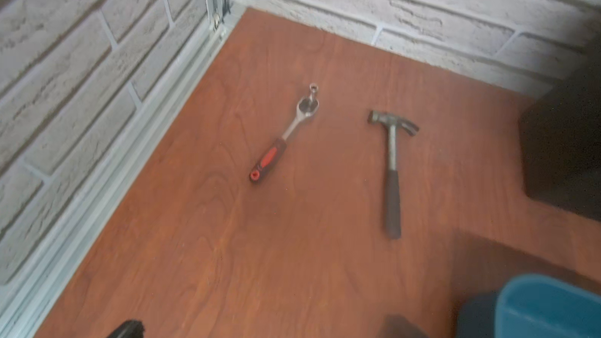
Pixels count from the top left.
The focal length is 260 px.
Which way, and how far, should the hand shift sideways to be centered on the ratchet wrench @ column 286, row 135?
1. left by 2.6 centimeters 2. right by 2.6 centimeters
2
How far forward is the ratchet wrench @ column 286, row 135, measured from the fingertips along where the gripper points?
1. 12.3 centimeters 2. 26.8 centimeters
2
